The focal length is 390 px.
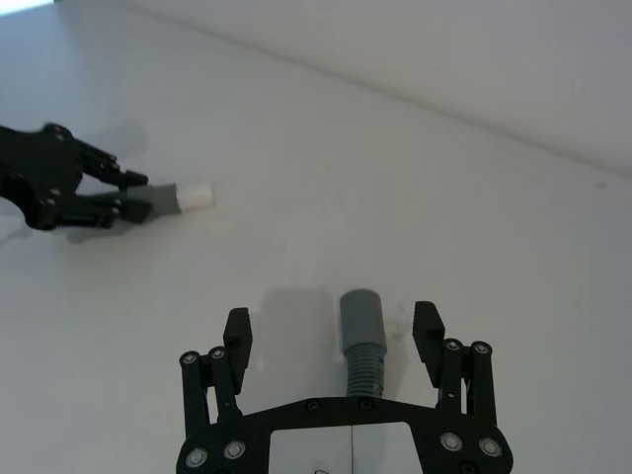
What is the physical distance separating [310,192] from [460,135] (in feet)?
0.591

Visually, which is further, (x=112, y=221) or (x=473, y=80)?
(x=473, y=80)

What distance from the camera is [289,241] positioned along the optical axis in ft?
1.045

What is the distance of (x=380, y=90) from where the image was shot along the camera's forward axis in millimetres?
466

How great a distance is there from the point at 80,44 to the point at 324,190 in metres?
0.403

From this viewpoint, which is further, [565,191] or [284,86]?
[284,86]

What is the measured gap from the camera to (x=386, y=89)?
0.473 meters

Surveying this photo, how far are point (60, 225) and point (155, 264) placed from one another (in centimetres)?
6.9

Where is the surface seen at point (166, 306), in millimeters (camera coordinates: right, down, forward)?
(-110, 51, 281)

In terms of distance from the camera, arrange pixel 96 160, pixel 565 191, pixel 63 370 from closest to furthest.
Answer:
pixel 63 370 → pixel 96 160 → pixel 565 191

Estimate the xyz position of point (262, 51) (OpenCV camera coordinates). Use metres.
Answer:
(-0.074, -0.245, 0.510)

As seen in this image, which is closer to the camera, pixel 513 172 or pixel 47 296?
pixel 47 296

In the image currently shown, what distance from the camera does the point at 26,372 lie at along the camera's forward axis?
25.1 centimetres

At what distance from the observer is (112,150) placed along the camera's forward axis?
0.376 m

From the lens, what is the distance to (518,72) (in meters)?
0.406

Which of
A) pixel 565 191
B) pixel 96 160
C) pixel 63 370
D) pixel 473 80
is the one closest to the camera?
pixel 63 370

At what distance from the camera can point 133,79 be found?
451mm

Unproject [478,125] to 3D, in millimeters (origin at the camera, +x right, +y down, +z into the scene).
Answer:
(175, -122, 422)

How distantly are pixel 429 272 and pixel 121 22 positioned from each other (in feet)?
1.792

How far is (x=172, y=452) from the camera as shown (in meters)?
0.224

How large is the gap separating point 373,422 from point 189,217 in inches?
10.33

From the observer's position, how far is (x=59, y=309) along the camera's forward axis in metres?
0.277

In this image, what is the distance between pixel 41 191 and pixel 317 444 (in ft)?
0.794
